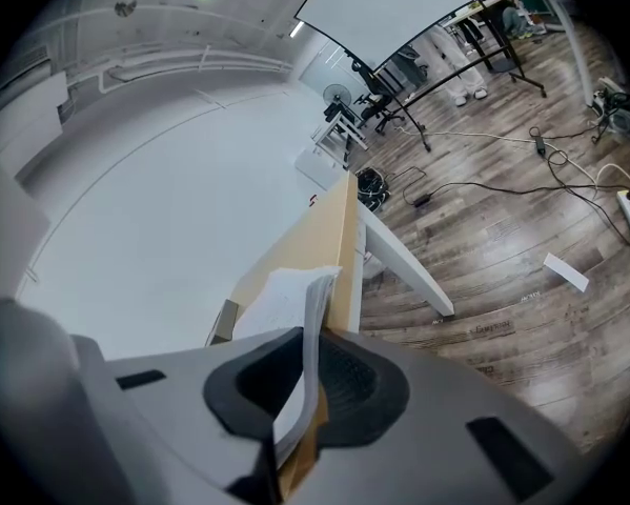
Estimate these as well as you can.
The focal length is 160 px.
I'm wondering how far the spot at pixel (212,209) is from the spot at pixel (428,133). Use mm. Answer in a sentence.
The direct distance between the spot at pixel (428,133) and the spot at pixel (212,209) works out to 2244 millimetres.

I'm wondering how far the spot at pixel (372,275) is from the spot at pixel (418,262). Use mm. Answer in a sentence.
The direct distance between the spot at pixel (418,262) and the spot at pixel (372,275) works out to 735 millimetres.

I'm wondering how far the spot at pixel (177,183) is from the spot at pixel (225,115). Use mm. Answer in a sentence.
The direct distance between the spot at pixel (225,115) and the spot at pixel (177,183) works out to 1392 millimetres.

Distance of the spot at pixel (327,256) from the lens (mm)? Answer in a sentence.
The spot at pixel (327,256) sits 174 millimetres from the camera.

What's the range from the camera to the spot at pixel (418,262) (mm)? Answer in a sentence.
The distance between the lens and the spot at pixel (418,262) is 379 millimetres.

